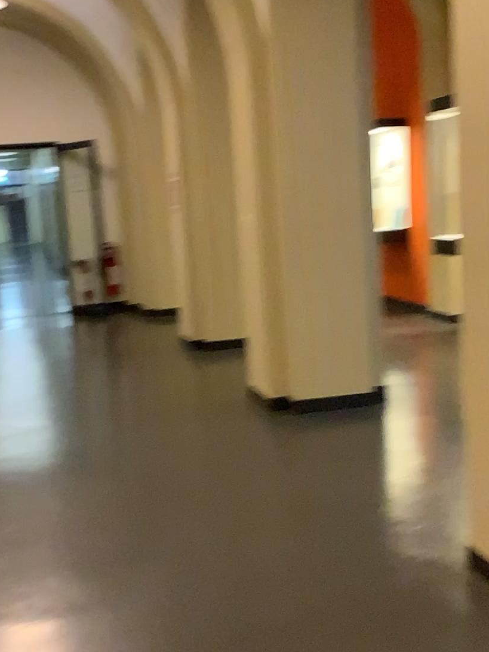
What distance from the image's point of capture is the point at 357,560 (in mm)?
3636

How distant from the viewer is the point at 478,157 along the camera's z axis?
10.8 feet

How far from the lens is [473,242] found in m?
3.39

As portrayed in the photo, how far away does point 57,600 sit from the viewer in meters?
3.42

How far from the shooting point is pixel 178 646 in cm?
304

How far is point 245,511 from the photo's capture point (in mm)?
4265

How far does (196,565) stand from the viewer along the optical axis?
3.69 m

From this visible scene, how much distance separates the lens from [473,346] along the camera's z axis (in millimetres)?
3467
